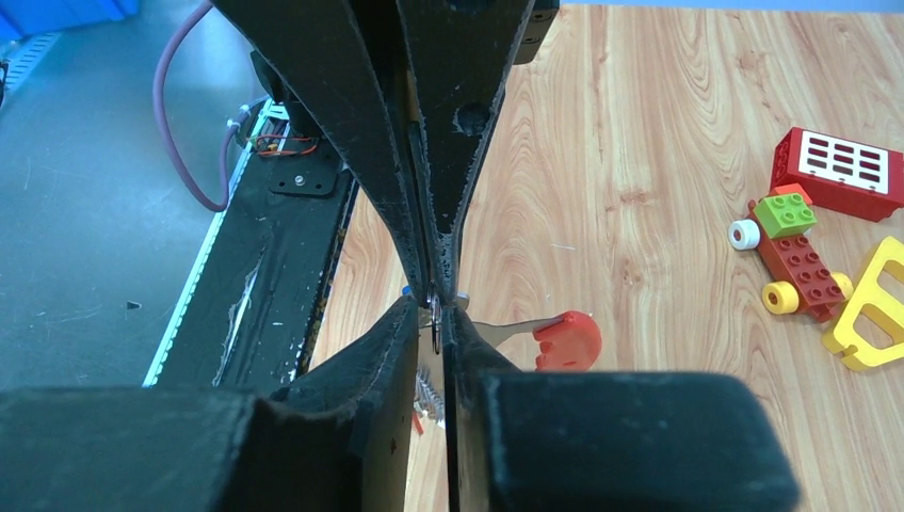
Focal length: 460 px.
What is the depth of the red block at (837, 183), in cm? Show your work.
True size ≈ 6.8 cm
Edge pixels: (831, 208), (848, 141)
Size in the image = √((848 − 831)² + (208 − 141)²) = 69 px
Distance = focal length × true size / size in the image = 460 × 6.8 / 69 = 45.3 cm
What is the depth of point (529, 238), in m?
0.444
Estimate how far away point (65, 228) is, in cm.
47.3
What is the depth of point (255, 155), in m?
0.508
